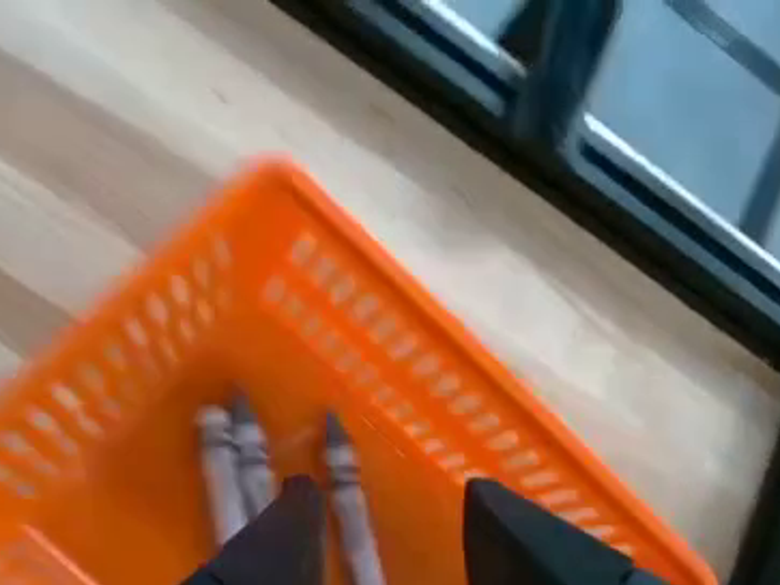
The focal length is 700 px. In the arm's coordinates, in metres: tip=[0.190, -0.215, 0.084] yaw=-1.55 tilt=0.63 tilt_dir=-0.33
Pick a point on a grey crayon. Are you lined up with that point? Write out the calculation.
Grey crayon: pixel (349, 495)
Where the gripper would land if lowered straight down: (293, 524)
Gap right in the picture ~ 0.014 m
Gap up in the picture ~ 0.008 m
Picture right, in the arm's axes = (cos(yaw), sin(yaw)) = (cos(-1.55), sin(-1.55)) = (0.021, -1.000)
Picture up, in the arm's axes = (-sin(yaw), cos(yaw)) = (1.000, 0.021)
Move = gap right * picture right + gap up * picture up = 0.014 * (0.021, -1.000) + 0.008 * (1.000, 0.021) = (0.008, -0.014) m
New position = tip + move = (0.190, -0.215) + (0.008, -0.014) = (0.198, -0.229) m
Length of the move = sqrt(0.008**2 + (-0.014)**2) = 0.016 m
Lined up (within 0.02 m)? 0.016 < 0.02, so yes
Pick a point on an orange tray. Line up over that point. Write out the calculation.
Orange tray: pixel (48, 525)
Where the gripper would land if lowered straight down: (293, 524)
Gap right in the picture ~ -0.066 m
Gap up in the picture ~ -0.002 m
Picture right, in the arm's axes = (cos(yaw), sin(yaw)) = (cos(-1.55), sin(-1.55)) = (0.021, -1.000)
Picture up, in the arm's axes = (-sin(yaw), cos(yaw)) = (1.000, 0.021)
Move = gap right * picture right + gap up * picture up = -0.066 * (0.021, -1.000) + (-0.002) * (1.000, 0.021) = (-0.003, 0.066) m
New position = tip + move = (0.190, -0.215) + (-0.003, 0.066) = (0.187, -0.149) m
Length of the move = sqrt((-0.003)**2 + 0.066**2) = 0.066 m
Already lined up (within 0.02 m)? 0.066 >= 0.02, so no
